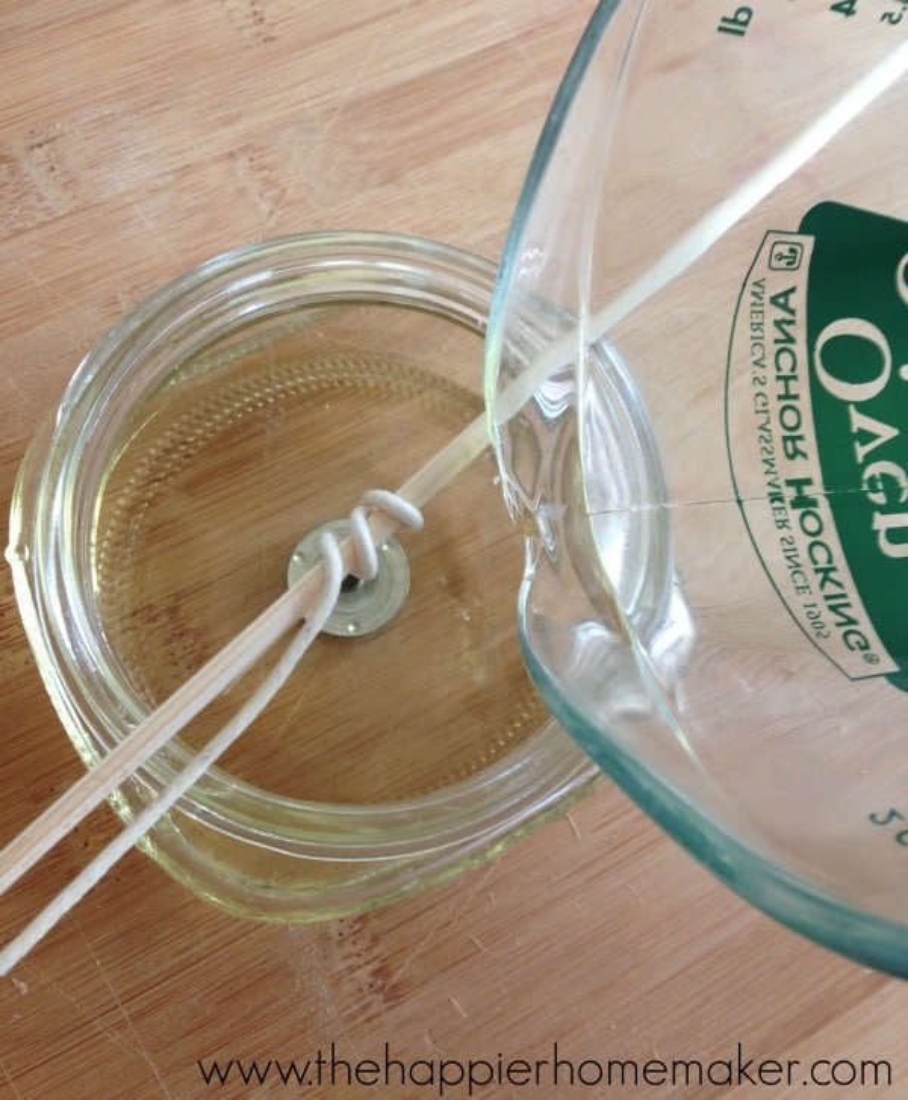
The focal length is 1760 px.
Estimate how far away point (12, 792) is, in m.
0.210
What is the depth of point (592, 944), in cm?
21.2
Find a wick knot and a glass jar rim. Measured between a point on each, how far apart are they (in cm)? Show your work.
Wick knot: at (365, 533), depth ≈ 20.2 cm
Glass jar rim: at (71, 540), depth ≈ 21.4 cm
Gap across the image ≈ 3.6 cm
Depth gap = 21.4 − 20.2 = 1.2 cm
Straight-line distance = √(gap across the image² + depth gap²) = √(3.6² + 1.2²) = 3.8 cm
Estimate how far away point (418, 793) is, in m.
0.214
